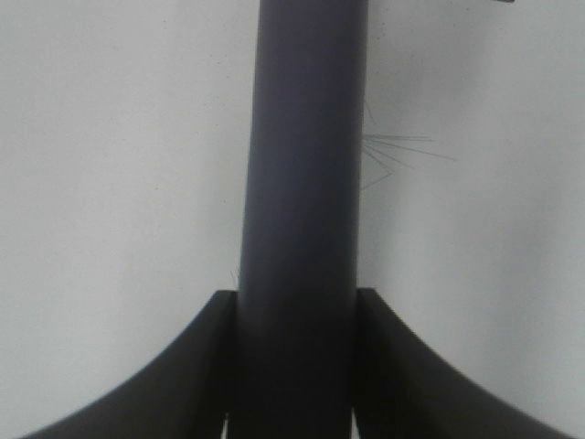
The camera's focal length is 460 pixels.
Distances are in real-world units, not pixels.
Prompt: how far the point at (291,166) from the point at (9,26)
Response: As the crow flies, the point at (291,166) to the point at (9,26) is 174mm.

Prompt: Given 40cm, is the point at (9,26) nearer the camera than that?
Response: yes

